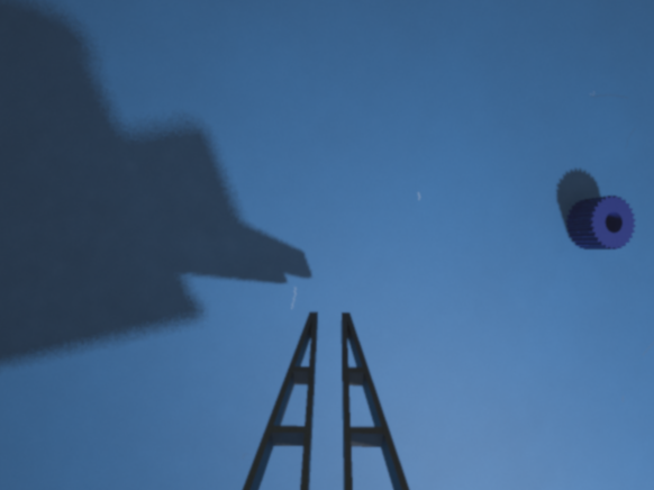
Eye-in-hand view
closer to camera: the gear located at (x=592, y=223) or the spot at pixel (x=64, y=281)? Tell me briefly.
The spot at pixel (x=64, y=281) is closest.
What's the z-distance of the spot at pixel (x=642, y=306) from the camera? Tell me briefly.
The spot at pixel (x=642, y=306) sits about 16.9 centimeters away.
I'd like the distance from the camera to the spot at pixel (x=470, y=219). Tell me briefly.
Somewhere near 15.2 centimeters.
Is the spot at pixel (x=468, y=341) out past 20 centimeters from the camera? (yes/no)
No
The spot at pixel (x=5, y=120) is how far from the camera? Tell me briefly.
That's 12.0 centimeters.
